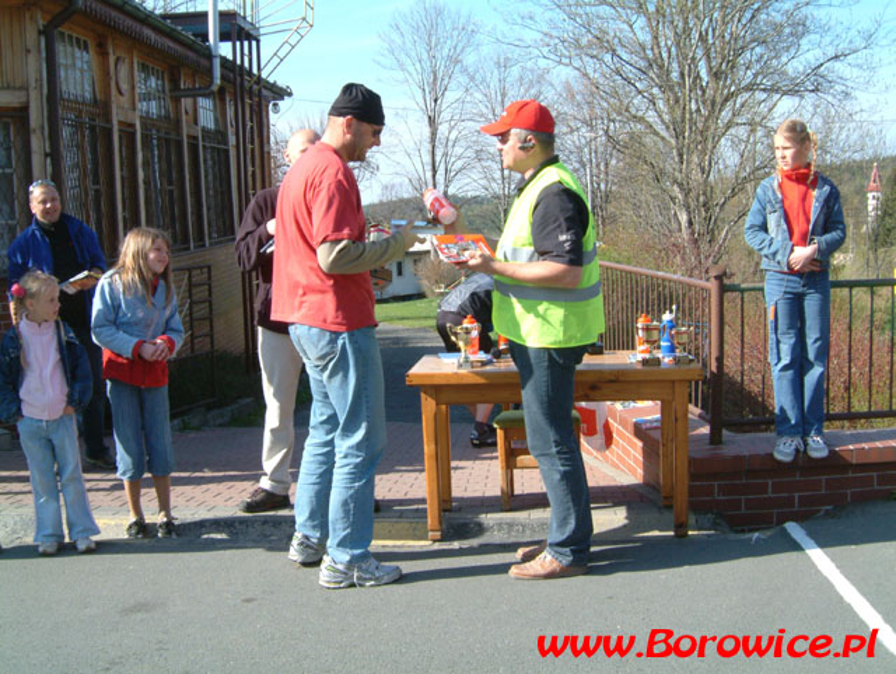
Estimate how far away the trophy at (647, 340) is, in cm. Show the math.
Endpoints: (648, 321), (649, 365)
True span ≈ 22.6 cm
Span in the image = sqrt((649 - 648)^2 + (365 - 321)^2) = 44 px
Focal length ≈ 910 px
Distance from the camera = focal length * true span / span in the image = 910 * 22.6 / 44 = 467.4 cm
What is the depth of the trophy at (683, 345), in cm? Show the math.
Endpoints: (679, 326), (684, 364)
True span ≈ 20.0 cm
Span in the image = sqrt((684 - 679)^2 + (364 - 326)^2) = 38 px
Distance from the camera = focal length * true span / span in the image = 910 * 20.0 / 38 = 478.9 cm
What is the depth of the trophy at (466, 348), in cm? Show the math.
Endpoints: (462, 323), (472, 367)
True span ≈ 23.8 cm
Span in the image = sqrt((472 - 462)^2 + (367 - 323)^2) = 45 px
Distance from the camera = focal length * true span / span in the image = 910 * 23.8 / 45 = 481.3 cm
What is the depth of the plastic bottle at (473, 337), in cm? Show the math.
Endpoints: (468, 315), (476, 355)
True span ≈ 21.8 cm
Span in the image = sqrt((476 - 468)^2 + (355 - 315)^2) = 41 px
Distance from the camera = focal length * true span / span in the image = 910 * 21.8 / 41 = 483.9 cm
